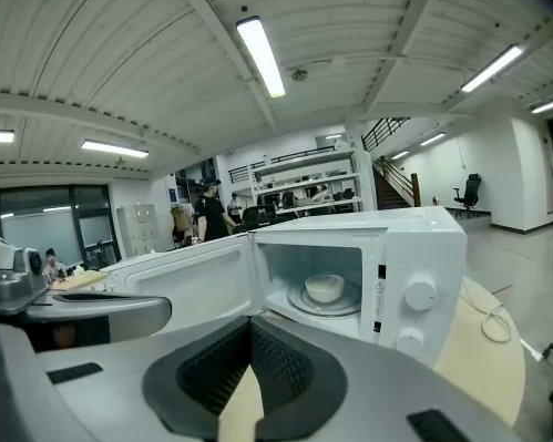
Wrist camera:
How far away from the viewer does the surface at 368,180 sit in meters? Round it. Depth: 3.1 m.
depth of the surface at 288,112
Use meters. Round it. About 3.0 m.
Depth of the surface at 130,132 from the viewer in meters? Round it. Looks like 1.9 m.
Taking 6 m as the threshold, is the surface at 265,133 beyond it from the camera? No
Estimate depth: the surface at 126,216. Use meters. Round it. Looks like 2.8 m.
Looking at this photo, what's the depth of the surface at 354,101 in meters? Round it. 2.9 m from the camera.
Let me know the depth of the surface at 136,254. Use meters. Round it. Close to 3.0 m.
